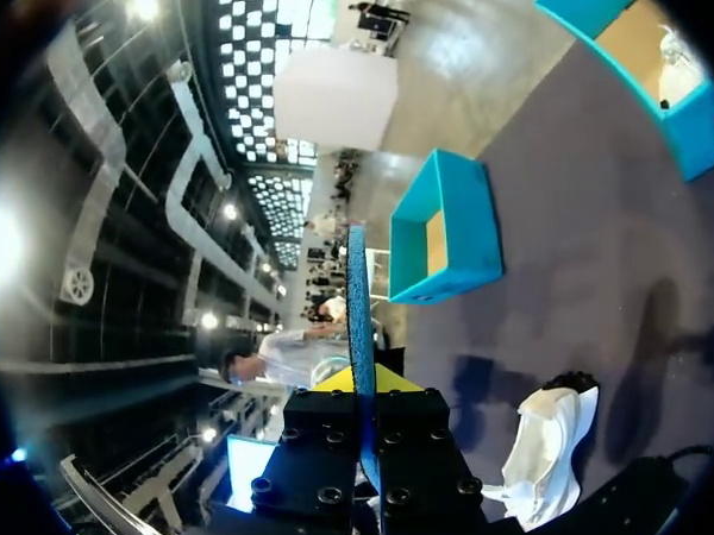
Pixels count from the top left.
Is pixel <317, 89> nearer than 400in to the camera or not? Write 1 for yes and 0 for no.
1
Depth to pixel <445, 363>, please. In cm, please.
63.1cm
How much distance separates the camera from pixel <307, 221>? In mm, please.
7820mm
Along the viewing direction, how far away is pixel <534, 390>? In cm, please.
30.7cm
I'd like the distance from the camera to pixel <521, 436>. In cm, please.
22.8cm
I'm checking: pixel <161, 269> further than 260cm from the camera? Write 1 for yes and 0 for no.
1
